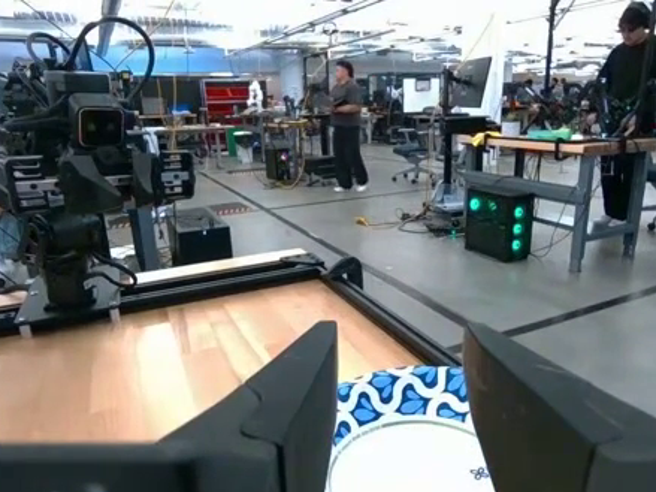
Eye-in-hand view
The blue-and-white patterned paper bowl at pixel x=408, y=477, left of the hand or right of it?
Right
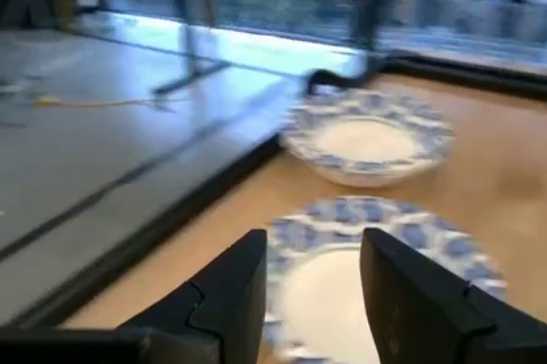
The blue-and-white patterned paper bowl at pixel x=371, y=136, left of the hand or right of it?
Right
